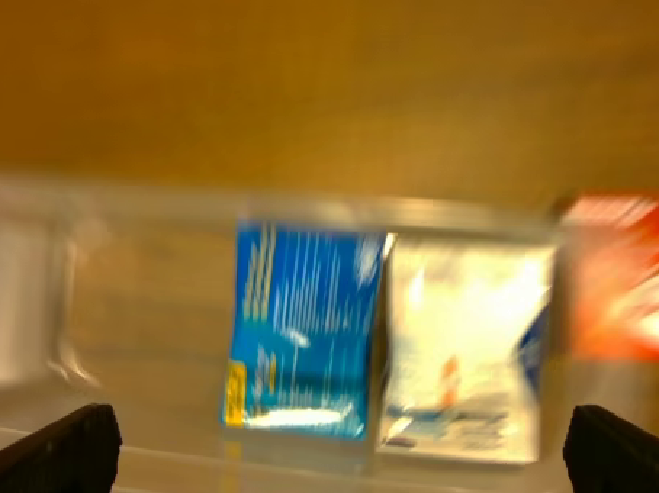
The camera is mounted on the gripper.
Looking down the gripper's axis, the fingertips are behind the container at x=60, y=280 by 7.8 inches.
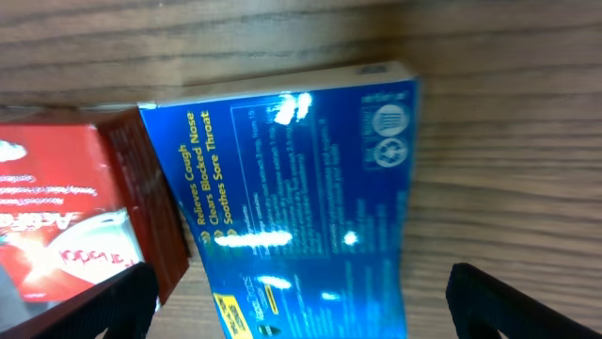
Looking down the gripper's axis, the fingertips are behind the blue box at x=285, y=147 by 0.5 inches.
